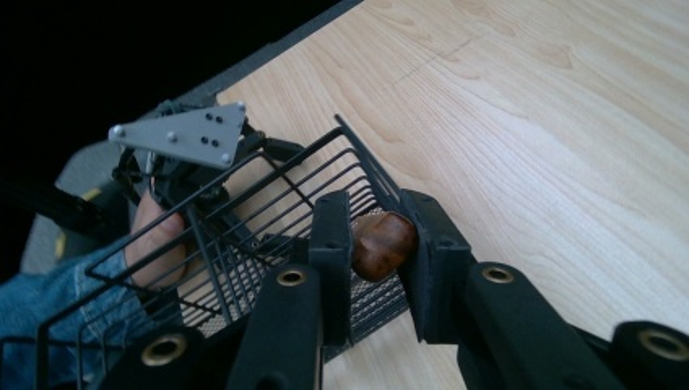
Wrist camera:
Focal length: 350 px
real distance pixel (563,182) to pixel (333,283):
26 cm
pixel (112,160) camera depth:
152 cm
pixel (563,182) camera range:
27 cm
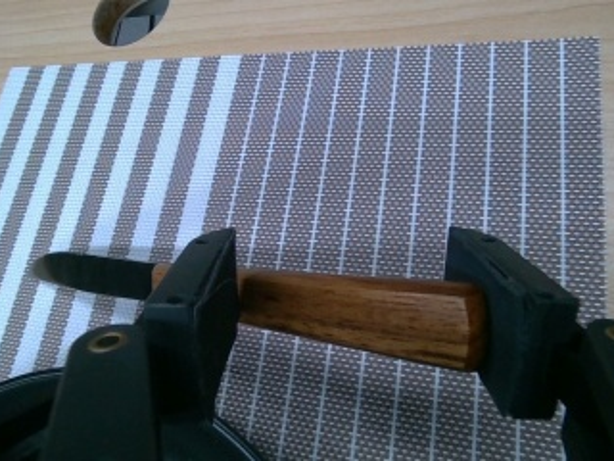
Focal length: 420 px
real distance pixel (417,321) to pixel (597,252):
10 cm
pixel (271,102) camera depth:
19 cm
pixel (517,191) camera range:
15 cm
